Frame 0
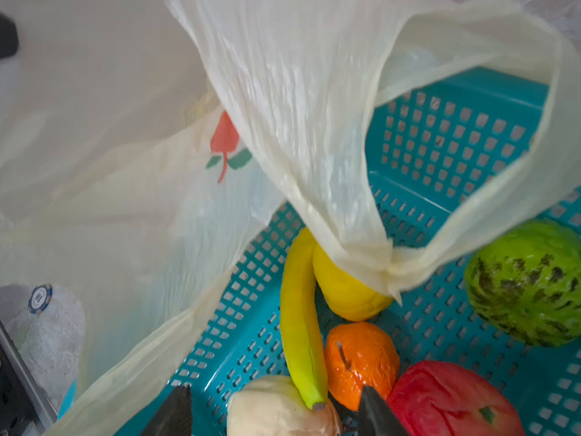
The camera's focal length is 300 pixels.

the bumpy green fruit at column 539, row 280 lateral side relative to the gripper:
right
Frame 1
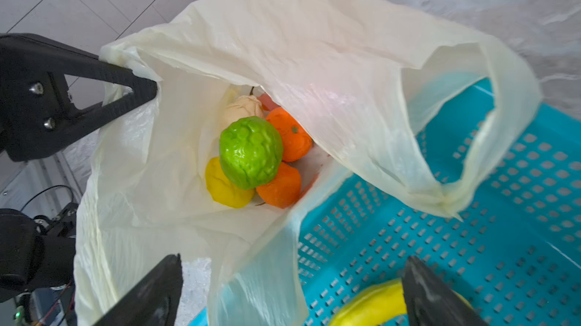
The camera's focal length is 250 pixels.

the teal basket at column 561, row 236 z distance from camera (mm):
219
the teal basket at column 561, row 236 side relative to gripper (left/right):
right
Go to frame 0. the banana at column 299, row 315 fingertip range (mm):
134
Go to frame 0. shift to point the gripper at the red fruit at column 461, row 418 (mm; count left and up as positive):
[-100, -69]
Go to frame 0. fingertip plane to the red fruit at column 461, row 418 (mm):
38
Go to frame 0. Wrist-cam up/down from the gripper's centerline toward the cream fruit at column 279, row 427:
down
